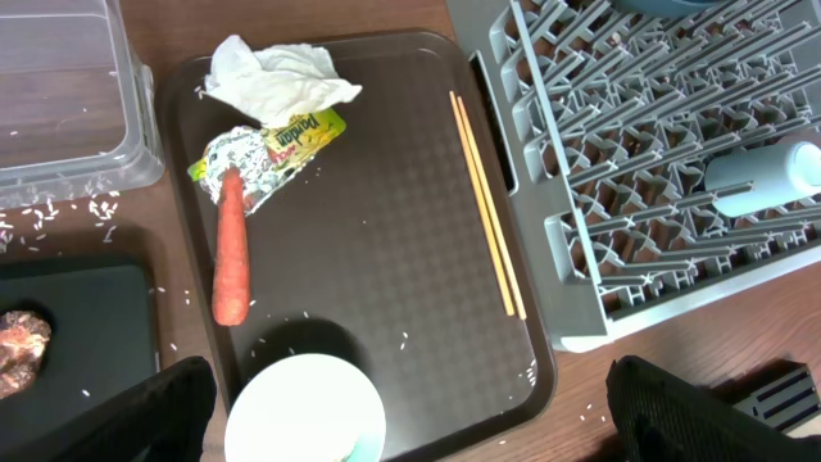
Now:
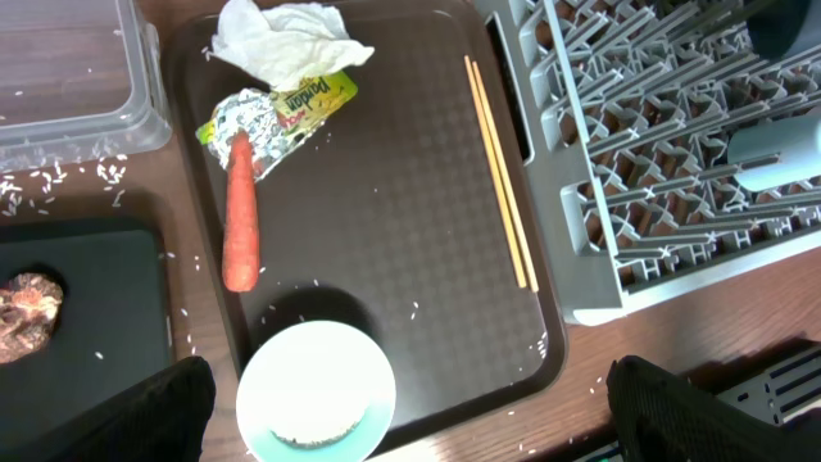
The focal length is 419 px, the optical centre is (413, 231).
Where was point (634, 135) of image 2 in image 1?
[613, 166]
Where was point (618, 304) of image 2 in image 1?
[603, 332]
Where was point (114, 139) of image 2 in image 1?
[107, 176]
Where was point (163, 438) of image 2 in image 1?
on the gripper
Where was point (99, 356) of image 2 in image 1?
[86, 393]
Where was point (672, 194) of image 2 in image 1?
[654, 221]
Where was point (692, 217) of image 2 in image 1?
[673, 243]
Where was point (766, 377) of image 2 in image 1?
[754, 401]
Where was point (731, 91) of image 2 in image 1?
[706, 121]
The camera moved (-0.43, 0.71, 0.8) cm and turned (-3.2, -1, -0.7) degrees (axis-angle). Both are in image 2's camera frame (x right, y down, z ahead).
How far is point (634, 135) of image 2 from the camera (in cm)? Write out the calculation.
Match in image 1: (613, 166)
Lens distortion: small
Without the rotation = (613, 166) rotated by (3.2, 1, 0.7) degrees = (625, 144)
Shift in x = 625 - 634 = -9 px, too small to triangulate
Estimated depth ~ 35.7 cm
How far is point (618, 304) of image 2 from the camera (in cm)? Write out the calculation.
Match in image 1: (603, 332)
Lens distortion: small
Without the rotation = (603, 332) rotated by (3.2, 1, 0.7) degrees = (608, 311)
Shift in x = 608 - 618 = -10 px
Pixels from centre = 608 - 413 = 195 px
Depth = (focal length * move right - pixels from centre * move ahead) / shift = (419 * (-0.43) - 195 * 0.8) / (-10) = (-180.17 - 156) / (-10) = -336.17 / (-10) = 33.6 cm
